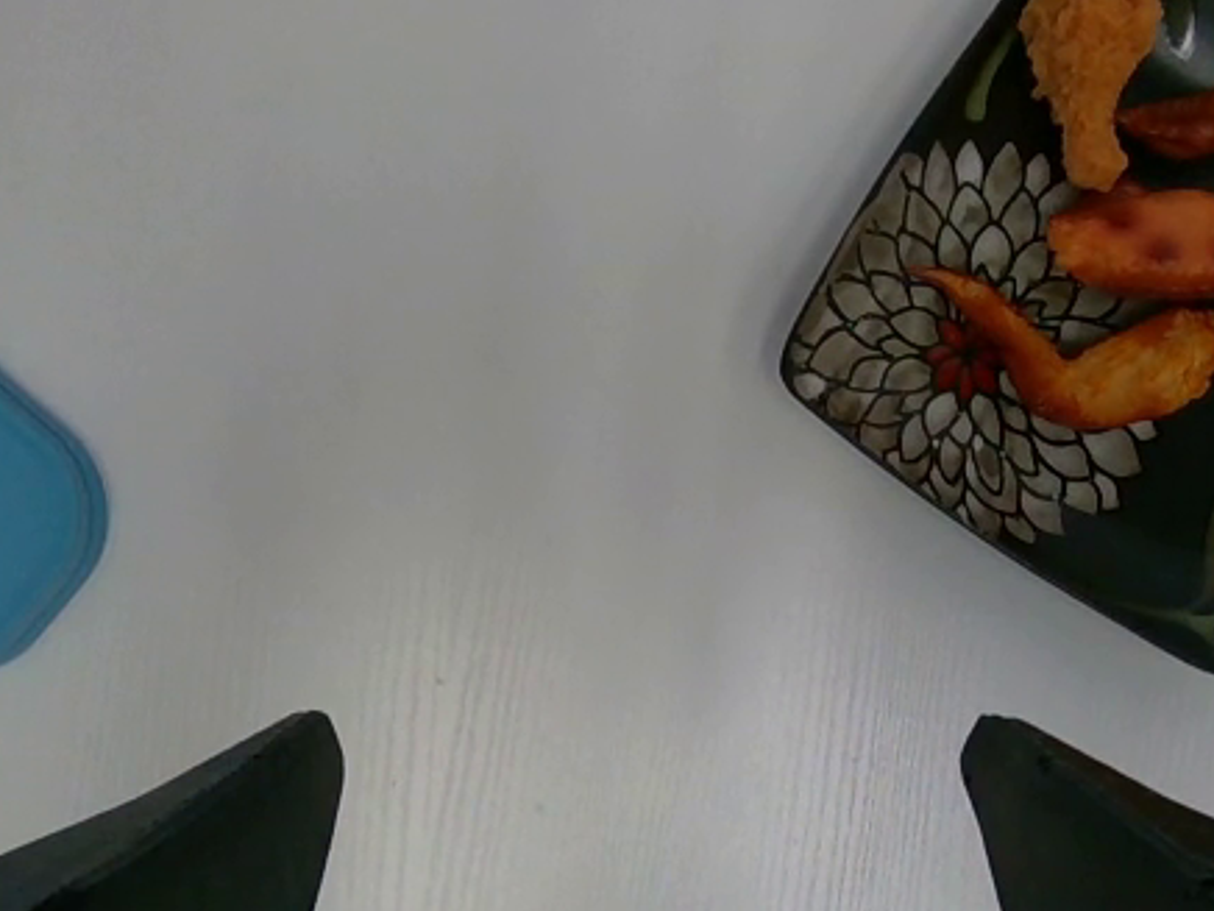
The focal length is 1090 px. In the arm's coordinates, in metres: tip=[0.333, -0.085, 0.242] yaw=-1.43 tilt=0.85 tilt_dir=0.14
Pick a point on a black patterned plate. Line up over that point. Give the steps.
Black patterned plate: pixel (1201, 522)
Spot straight below the gripper: (666, 656)
Error right in the image ≈ 0.182 m
Error up in the image ≈ 0.048 m
Image right, in the arm's axes = (cos(yaw), sin(yaw)) = (cos(-1.43), sin(-1.43)) = (0.140, -0.990)
Image up, in the arm's axes = (-sin(yaw), cos(yaw)) = (0.990, 0.140)
Move = error right × image right + error up × image up = 0.182 × (0.140, -0.990) + 0.048 × (0.990, 0.140) = (0.073, -0.173) m
Target = tip + move = (0.333, -0.085) + (0.073, -0.173) = (0.406, -0.258) m
Distance to move = √(0.073² + (-0.173)²) = 0.188 m
Lined up before moving (within 0.02 m)? 0.188 ≥ 0.02, so no
